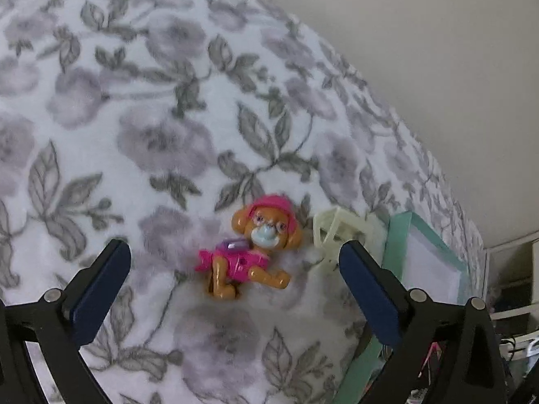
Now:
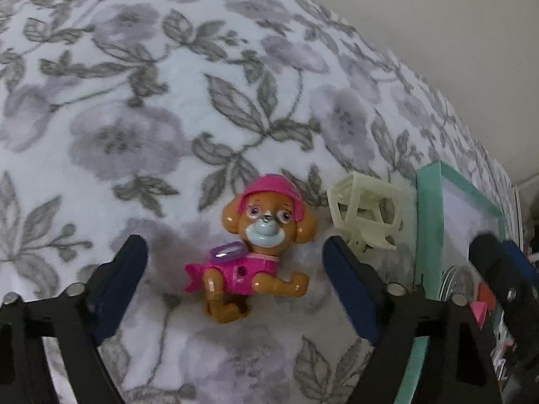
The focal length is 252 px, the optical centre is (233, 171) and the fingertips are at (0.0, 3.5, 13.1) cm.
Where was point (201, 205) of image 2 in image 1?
[217, 208]
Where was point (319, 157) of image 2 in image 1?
[313, 189]
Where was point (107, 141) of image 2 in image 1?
[150, 139]
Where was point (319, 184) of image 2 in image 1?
[308, 210]
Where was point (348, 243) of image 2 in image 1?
[322, 260]
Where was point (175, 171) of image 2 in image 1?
[201, 176]
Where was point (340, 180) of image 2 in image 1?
[325, 211]
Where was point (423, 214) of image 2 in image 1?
[388, 253]
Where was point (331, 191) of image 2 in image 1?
[317, 218]
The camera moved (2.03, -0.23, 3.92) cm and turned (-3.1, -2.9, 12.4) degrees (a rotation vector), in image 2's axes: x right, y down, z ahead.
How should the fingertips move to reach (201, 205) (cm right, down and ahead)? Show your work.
Match in image 1: (217, 208)
Lens distortion: small
Corrected for the turn = (217, 208) rotated by (3.1, 2.9, -12.4) degrees = (237, 195)
Disparity in x = 237 − 201 = 36 px
Pixels from centre = 237 − 233 = 4 px
Depth = (focal length × move right − pixels from centre × move ahead) / disparity = (252 × 2.03 − 4 × 3.92) / 36 = (511.56 − 15.68) / 36 = 495.88 / 36 = 13.8 cm
Right of the camera = (x − centre x) × depth / focal length = (201 − 233) × 13.8 / 252 = -1.8 cm
Down from the camera = (y − centre y) × depth / focal length = (205 − 171) × 13.8 / 252 = 1.9 cm
From the fingertips = (right, down, depth) − fingertips = (-1.8, 1.9, 13.8) − (0.0, 3.5, 13.1) = (-1.8, -1.6, 0.7) cm
Would the fingertips close on that exact spot? maybe
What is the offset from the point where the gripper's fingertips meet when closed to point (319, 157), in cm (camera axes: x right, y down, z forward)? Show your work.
Match in image 1: (313, 189)
Lens distortion: small
Corrected for the turn = (313, 189) rotated by (3.1, 2.9, -12.4) degrees = (328, 156)
Disparity in x = 328 − 319 = 9 px, too small to triangulate
Depth by eye ≈ 17.3 cm
Right of the camera ≈ 6.2 cm
Down from the camera ≈ -1.0 cm
From the fingertips = (right, down, depth) − fingertips = (6.2, -1.0, 17.3) − (0.0, 3.5, 13.1) = (6.2, -4.5, 4.2) cm
Would the fingertips close on that exact spot? no
